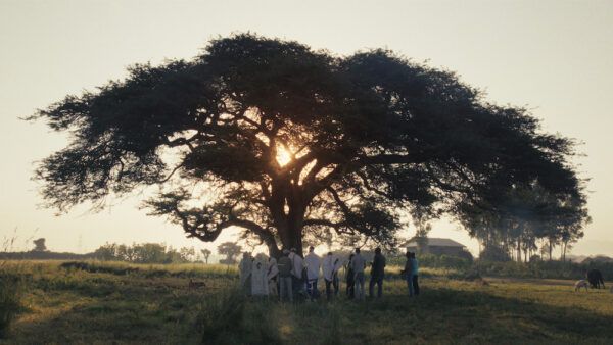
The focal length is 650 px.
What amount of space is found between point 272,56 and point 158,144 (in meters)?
6.64

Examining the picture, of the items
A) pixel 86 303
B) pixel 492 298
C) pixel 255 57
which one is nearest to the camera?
pixel 86 303

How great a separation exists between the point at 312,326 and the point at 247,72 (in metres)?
15.6

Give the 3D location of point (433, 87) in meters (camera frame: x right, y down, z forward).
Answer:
(6.22, -4.17, 31.62)

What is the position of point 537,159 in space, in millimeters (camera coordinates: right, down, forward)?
(10705, -591, 29922)

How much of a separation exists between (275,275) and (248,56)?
10869 millimetres

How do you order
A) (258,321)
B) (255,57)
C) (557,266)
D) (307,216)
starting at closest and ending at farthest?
(258,321) → (255,57) → (307,216) → (557,266)

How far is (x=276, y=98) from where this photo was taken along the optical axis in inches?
1110

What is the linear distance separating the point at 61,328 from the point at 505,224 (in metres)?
33.3

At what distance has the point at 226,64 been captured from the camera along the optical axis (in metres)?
29.9

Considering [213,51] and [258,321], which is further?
[213,51]

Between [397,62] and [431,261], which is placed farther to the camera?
[431,261]

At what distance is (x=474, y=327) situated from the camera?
16.3m

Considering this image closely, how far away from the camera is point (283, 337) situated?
44.5 ft

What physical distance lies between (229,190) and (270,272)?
28.7 feet

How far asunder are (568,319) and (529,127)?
49.3 feet

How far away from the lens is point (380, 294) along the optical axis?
2505 centimetres

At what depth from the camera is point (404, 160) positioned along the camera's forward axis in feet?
104

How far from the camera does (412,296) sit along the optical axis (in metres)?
24.8

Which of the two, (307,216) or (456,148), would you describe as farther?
(307,216)

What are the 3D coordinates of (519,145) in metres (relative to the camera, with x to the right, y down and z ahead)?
(9.93, -1.26, 30.14)

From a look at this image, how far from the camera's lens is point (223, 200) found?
32375 mm

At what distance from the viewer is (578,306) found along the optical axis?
22859mm
